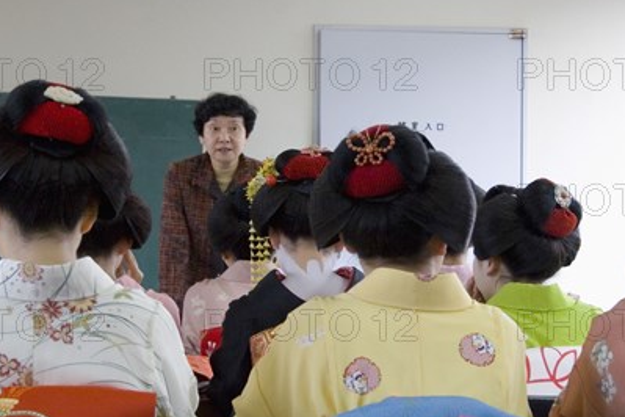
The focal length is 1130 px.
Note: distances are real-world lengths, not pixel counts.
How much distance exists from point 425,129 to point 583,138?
851 mm

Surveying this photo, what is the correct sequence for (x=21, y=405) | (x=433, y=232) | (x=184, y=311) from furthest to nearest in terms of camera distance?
(x=184, y=311)
(x=433, y=232)
(x=21, y=405)

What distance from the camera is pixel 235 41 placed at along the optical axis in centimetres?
560

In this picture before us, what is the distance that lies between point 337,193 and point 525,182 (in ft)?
13.1

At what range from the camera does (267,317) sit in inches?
93.3

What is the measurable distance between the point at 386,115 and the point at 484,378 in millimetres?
3973

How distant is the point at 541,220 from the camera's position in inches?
113

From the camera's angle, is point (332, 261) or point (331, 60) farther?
point (331, 60)

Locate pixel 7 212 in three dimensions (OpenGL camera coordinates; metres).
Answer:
(-0.44, -0.01, -1.65)

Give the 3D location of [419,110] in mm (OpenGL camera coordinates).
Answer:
(530, 487, -5642)

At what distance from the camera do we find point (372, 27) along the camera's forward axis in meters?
5.63

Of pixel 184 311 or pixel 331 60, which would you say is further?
pixel 331 60

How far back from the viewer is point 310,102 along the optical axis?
5.63 m

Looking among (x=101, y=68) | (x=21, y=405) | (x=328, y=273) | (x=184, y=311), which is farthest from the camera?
(x=101, y=68)

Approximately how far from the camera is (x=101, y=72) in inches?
216

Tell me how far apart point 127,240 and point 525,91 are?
3.37 meters

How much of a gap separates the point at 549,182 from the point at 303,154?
67 cm

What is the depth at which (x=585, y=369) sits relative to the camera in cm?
176

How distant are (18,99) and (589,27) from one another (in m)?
4.60

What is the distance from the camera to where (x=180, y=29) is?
556 cm

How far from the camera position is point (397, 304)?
1.78 metres

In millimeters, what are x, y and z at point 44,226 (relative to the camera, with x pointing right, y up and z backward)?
(-388, -26, -1661)

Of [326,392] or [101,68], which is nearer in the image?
[326,392]
